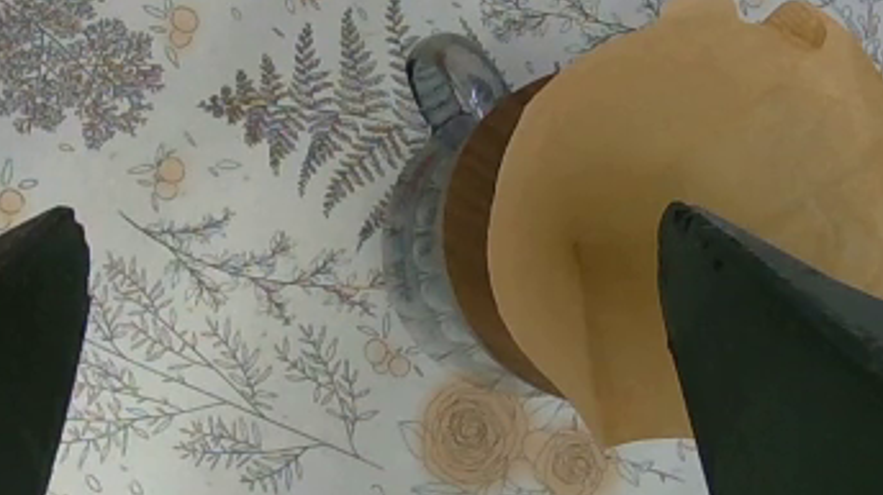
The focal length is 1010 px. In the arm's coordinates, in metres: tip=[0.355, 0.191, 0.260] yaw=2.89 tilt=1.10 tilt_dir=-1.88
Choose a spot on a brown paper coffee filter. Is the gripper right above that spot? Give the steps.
Brown paper coffee filter: pixel (771, 126)
Going straight down, the gripper lands at: (309, 299)
Error right in the image ≈ 0.098 m
Error up in the image ≈ 0.031 m
Image right, in the arm's axes = (cos(yaw), sin(yaw)) = (cos(2.89), sin(2.89)) = (-0.969, 0.249)
Image up, in the arm's axes = (-sin(yaw), cos(yaw)) = (-0.249, -0.969)
Move = error right · image right + error up · image up = 0.098 · (-0.969, 0.249) + 0.031 · (-0.249, -0.969) = (-0.103, -0.006) m
Target = tip + move = (0.355, 0.191) + (-0.103, -0.006) = (0.252, 0.185) m
Distance to move = √((-0.103)² + (-0.006)²) = 0.103 m
Lined up (within 0.02 m)? 0.103 ≥ 0.02, so no
